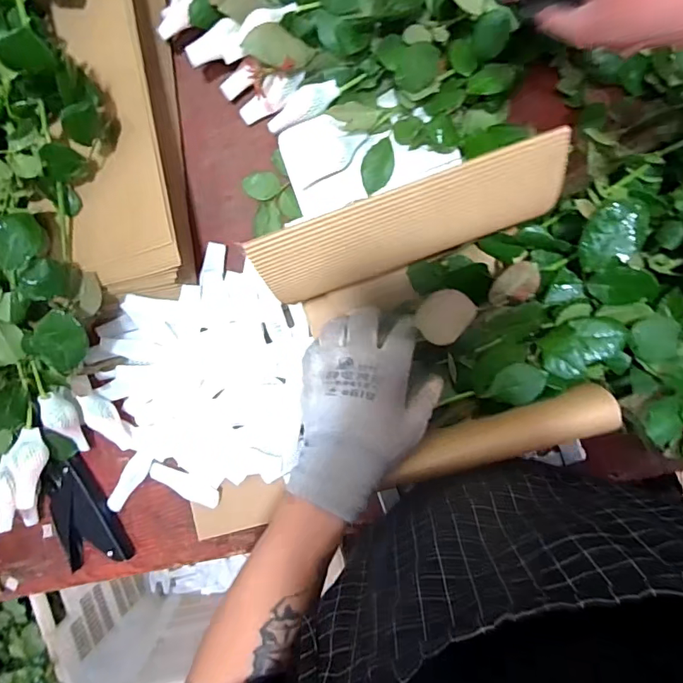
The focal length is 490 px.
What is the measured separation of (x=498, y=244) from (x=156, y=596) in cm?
153.8

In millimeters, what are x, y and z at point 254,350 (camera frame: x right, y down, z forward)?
(-95, 10, 532)

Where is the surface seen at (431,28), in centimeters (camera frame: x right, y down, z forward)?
(8.9, -30.8, 47.9)

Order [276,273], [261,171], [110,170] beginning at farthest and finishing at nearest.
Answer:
[261,171] > [110,170] > [276,273]

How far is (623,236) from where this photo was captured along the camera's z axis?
0.36 m

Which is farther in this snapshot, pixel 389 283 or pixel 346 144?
pixel 346 144

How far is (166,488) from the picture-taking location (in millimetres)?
578

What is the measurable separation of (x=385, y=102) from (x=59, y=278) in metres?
0.37

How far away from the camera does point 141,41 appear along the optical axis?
0.46 meters

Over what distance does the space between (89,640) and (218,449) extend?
3.466 ft

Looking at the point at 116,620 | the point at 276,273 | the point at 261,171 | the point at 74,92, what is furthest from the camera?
the point at 116,620

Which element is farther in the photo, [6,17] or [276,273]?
[6,17]

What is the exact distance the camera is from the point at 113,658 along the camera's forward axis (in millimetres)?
1249

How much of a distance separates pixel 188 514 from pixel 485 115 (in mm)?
554

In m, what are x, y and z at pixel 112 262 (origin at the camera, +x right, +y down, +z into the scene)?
(-0.228, -0.078, 0.485)

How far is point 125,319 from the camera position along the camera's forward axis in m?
0.55

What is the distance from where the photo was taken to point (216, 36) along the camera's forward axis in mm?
474

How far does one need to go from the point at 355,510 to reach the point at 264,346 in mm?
245

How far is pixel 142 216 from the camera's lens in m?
0.46

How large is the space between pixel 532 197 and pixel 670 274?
162mm

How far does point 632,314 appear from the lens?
1.293ft

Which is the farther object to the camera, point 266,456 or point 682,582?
point 266,456

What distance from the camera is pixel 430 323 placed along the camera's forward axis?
0.38 m
